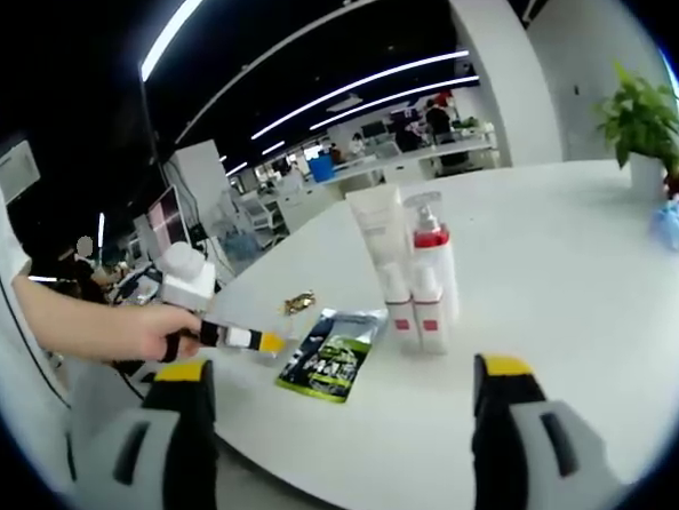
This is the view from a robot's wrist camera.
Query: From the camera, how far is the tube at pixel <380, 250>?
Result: Approximately 26.8 centimetres.
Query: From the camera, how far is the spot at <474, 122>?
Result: Approximately 407.1 centimetres.
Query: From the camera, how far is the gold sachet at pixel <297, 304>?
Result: Approximately 46.8 centimetres.
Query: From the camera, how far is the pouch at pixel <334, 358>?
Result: Approximately 29.8 centimetres.
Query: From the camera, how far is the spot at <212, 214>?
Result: Approximately 421.8 centimetres.
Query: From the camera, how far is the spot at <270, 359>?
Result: Approximately 33.9 centimetres.
